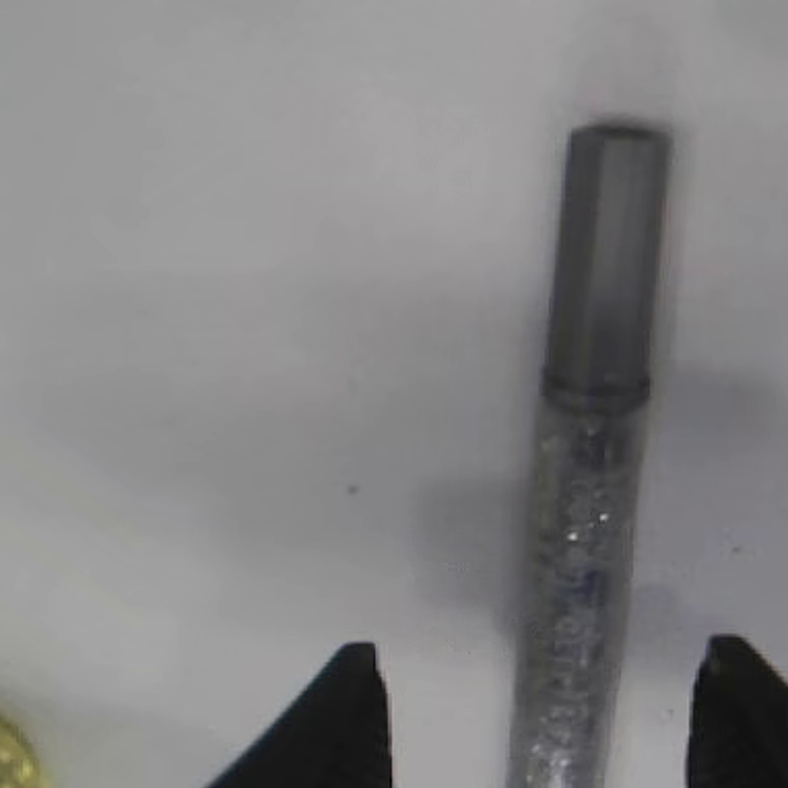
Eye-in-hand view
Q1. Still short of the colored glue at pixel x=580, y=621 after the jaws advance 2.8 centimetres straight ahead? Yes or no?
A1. no

